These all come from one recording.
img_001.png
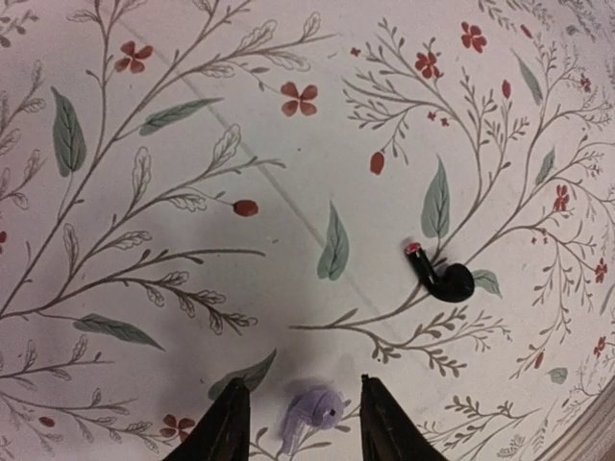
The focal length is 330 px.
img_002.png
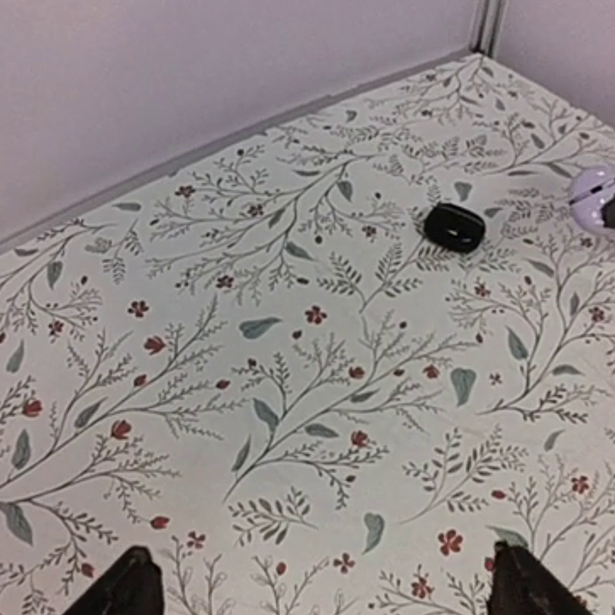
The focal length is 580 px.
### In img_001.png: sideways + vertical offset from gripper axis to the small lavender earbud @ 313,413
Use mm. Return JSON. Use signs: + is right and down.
{"right_mm": 3, "down_mm": 29}

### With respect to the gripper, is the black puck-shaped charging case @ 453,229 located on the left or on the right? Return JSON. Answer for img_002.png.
{"value": "right"}

